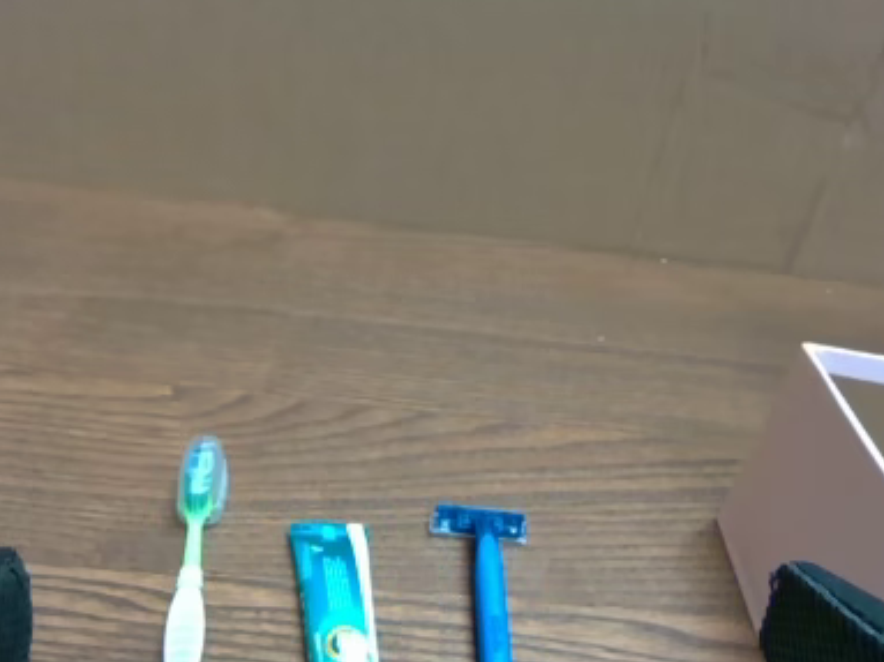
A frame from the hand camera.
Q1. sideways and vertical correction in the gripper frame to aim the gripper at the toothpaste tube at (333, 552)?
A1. Left by 1.1 inches, then down by 5.6 inches

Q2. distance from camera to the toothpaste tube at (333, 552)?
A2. 11.8 inches

